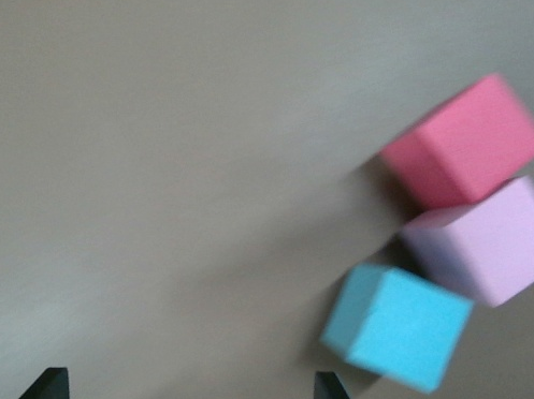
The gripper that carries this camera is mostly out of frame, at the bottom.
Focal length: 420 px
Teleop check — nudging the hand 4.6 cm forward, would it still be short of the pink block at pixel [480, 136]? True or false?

true

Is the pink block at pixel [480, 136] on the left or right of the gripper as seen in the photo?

right

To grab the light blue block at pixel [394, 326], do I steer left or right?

right

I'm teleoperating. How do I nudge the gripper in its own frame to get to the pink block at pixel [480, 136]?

17.7 cm to the right, 11.6 cm up, 10.9 cm forward

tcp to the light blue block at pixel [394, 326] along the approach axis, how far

roughly 9.6 cm

